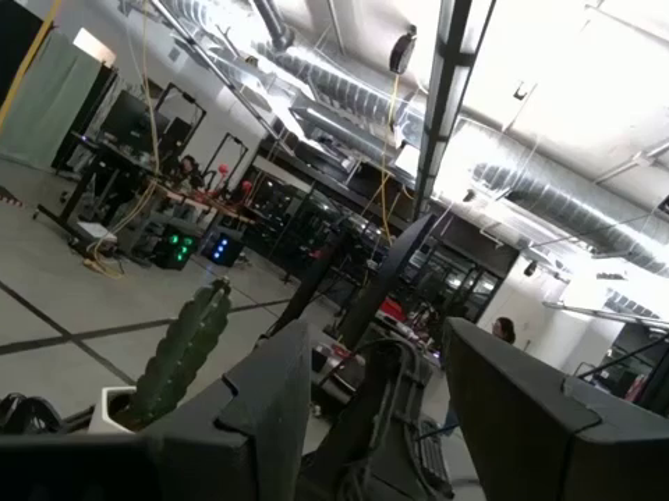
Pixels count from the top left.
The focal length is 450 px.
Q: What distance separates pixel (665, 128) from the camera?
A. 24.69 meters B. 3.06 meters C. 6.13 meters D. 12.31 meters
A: B
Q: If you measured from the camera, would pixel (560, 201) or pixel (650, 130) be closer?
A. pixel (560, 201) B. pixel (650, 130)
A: B
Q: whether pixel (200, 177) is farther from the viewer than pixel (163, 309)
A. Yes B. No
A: A
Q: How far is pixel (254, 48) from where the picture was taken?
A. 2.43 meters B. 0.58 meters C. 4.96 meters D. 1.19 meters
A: C
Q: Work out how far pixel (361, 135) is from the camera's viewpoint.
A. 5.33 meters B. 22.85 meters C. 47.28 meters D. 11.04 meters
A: A
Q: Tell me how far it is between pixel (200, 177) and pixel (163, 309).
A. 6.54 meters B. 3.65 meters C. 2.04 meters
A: C
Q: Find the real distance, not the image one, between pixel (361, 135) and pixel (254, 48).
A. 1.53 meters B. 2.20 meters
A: A
